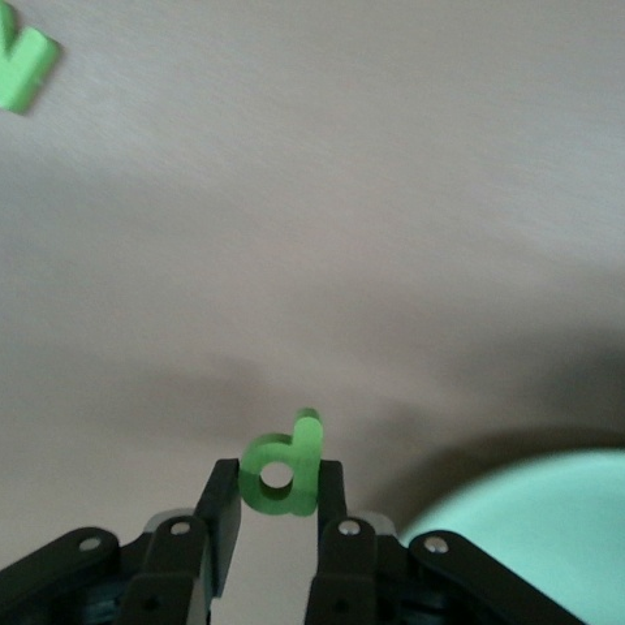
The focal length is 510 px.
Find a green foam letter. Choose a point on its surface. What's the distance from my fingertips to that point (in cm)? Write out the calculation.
Where the fingertips would meet: at (277, 508), depth ≈ 16.4 cm
Green foam letter: at (300, 449), depth ≈ 15.1 cm
Forward = object depth − fingertip depth = 15.1 − 16.4 = -1.3 cm
Right of the fingertips ≈ 0.8 cm
Down from the fingertips ≈ -2.3 cm
Distance = √(forward² + right² + down²) = √((-1.3)² + 0.8² + (-2.3)²) = 2.8 cm
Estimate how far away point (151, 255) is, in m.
0.20
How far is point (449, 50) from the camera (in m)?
0.18
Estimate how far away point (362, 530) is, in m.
0.12
